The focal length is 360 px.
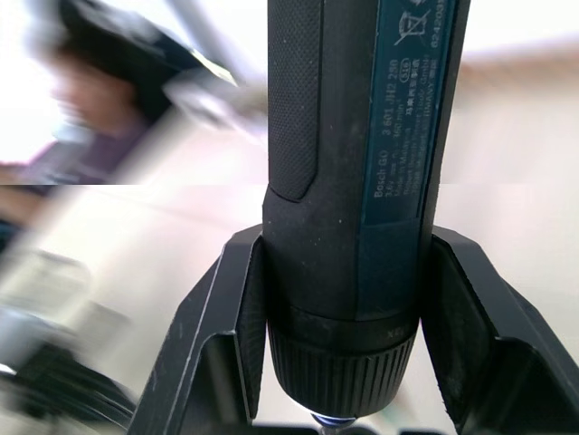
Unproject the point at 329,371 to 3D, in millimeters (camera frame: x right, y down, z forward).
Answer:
(9, 35, 79)

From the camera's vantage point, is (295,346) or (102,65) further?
(102,65)

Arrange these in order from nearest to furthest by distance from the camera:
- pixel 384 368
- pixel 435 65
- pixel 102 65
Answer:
1. pixel 435 65
2. pixel 384 368
3. pixel 102 65

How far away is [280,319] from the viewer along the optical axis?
0.081 m

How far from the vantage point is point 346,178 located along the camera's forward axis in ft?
0.202

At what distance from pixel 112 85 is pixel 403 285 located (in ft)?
3.202

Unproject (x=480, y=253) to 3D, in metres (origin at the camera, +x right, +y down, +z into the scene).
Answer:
(0.039, 0.008, 0.071)

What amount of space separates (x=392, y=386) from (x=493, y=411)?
0.028 m

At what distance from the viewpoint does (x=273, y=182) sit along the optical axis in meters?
0.073

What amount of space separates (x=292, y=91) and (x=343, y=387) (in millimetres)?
65

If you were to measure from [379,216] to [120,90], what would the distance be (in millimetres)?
973

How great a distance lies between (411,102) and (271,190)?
0.032 meters

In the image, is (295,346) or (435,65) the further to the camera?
(295,346)

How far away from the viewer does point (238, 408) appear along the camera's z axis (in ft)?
0.210

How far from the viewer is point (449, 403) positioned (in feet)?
0.233

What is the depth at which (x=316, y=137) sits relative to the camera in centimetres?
6.1

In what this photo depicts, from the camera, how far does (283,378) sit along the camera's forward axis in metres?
0.091

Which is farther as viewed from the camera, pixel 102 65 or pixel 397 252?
pixel 102 65

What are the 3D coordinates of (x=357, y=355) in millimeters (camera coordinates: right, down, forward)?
(15, 30, 75)

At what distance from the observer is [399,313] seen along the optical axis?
0.242 feet

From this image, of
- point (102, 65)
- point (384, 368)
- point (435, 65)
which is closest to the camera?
point (435, 65)

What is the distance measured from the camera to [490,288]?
63 mm

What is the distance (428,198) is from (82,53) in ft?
3.249
